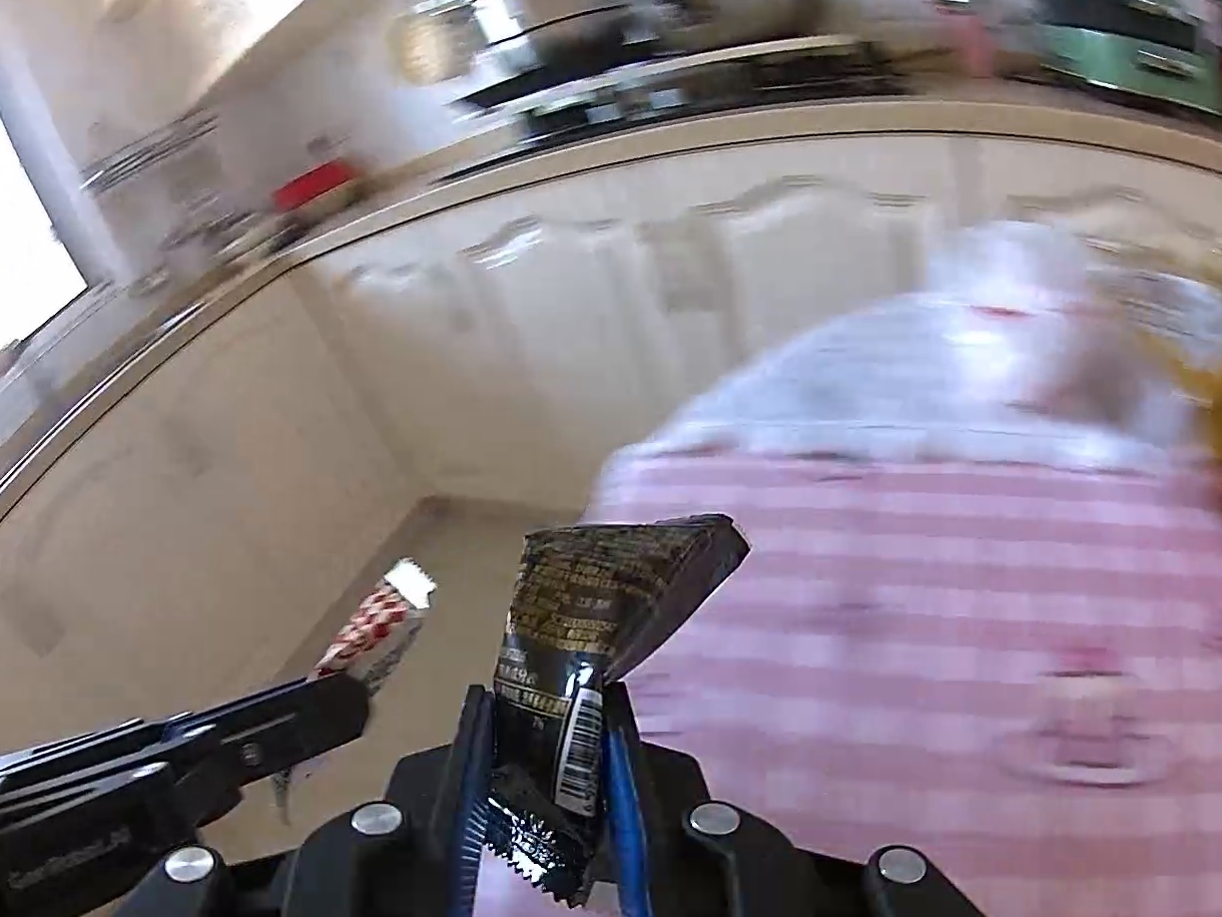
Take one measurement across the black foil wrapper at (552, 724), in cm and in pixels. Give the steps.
True span ~ 7.6 cm
Edge pixels: (494, 851), (646, 524)
Apparent span = sqrt((646 - 494)**2 + (851 - 524)**2) = 361 px
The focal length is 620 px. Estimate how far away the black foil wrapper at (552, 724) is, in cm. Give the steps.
Depth = focal length * true span / apparent span = 620 * 7.6 / 361 = 13.1 cm
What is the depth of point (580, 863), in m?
0.102
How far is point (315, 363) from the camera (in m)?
1.235
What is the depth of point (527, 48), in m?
0.790
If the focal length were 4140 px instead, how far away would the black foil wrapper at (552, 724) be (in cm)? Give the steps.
Depth = focal length * true span / apparent span = 4140 * 7.6 / 361 = 87.2 cm
